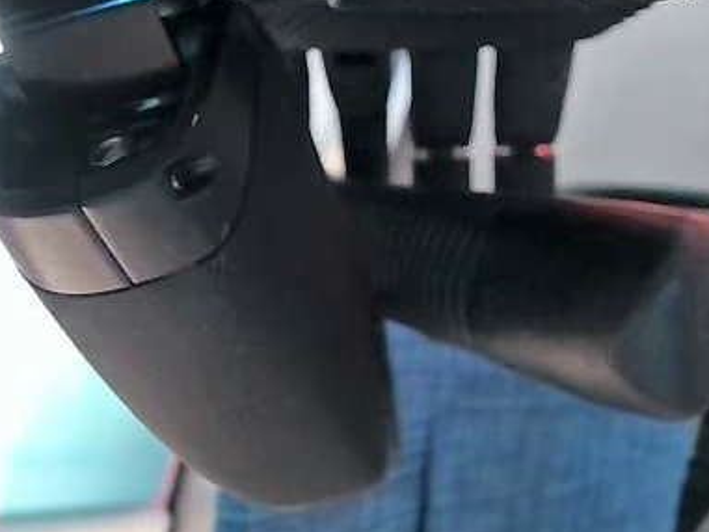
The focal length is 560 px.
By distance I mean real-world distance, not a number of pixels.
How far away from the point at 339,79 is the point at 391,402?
0.218 ft

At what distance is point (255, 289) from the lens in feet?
0.209

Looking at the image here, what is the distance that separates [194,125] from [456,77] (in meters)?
0.080

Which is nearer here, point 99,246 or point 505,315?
point 99,246

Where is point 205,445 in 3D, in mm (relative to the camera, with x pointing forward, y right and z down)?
(78, -20, 24)

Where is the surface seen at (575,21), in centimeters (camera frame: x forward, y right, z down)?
(8.1, 3.3, -3.7)

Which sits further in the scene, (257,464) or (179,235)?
(257,464)

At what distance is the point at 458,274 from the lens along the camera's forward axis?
88 millimetres

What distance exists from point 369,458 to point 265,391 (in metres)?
0.025

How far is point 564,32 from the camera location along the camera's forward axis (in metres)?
0.084

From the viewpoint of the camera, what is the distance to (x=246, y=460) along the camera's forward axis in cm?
8.0

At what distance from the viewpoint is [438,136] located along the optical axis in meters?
0.130

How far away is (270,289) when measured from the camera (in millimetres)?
65

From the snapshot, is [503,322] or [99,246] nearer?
[99,246]

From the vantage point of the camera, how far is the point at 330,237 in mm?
71

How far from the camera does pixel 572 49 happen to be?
0.367 ft

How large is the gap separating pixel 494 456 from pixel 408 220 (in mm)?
242

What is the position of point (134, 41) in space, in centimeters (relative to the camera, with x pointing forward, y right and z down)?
(5.3, -2.1, -2.1)

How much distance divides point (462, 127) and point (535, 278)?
0.059 m

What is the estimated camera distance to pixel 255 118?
0.059 meters

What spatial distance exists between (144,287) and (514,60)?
88 millimetres
